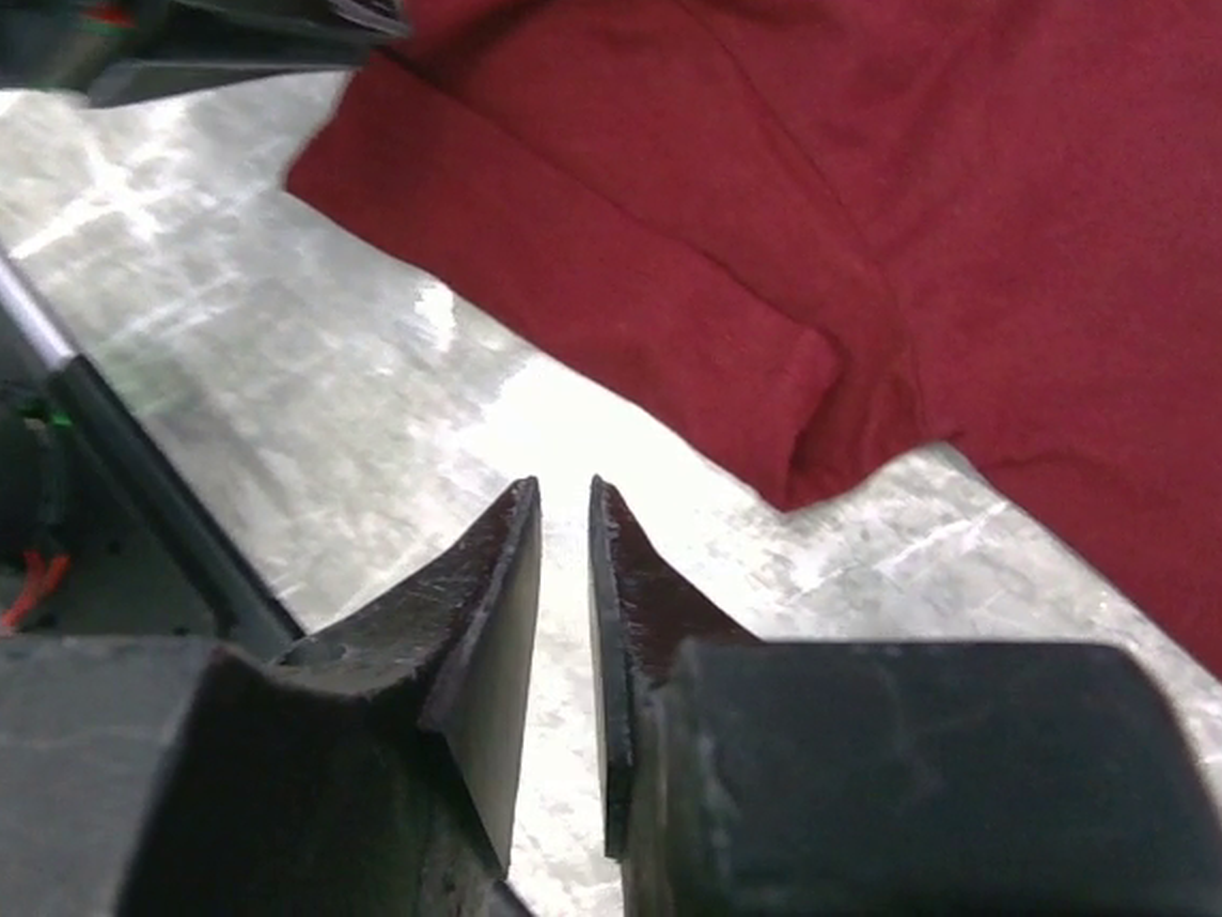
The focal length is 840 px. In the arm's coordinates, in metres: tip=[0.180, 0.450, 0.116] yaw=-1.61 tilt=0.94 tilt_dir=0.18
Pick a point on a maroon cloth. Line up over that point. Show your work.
Maroon cloth: pixel (857, 178)
Where the gripper would land: (676, 474)
Error right in the image ≈ 0.051 m
Error up in the image ≈ 0.081 m
Image right, in the arm's axes = (cos(yaw), sin(yaw)) = (cos(-1.61), sin(-1.61)) = (-0.039, -0.999)
Image up, in the arm's axes = (-sin(yaw), cos(yaw)) = (0.999, -0.039)
Move = error right × image right + error up × image up = 0.051 × (-0.039, -0.999) + 0.081 × (0.999, -0.039) = (0.079, -0.054) m
Goal = tip + move = (0.180, 0.450) + (0.079, -0.054) = (0.259, 0.396) m
Length of the move = √(0.079² + (-0.054)²) = 0.096 m
Lined up before moving (within 0.02 m)? 0.096 ≥ 0.02, so no
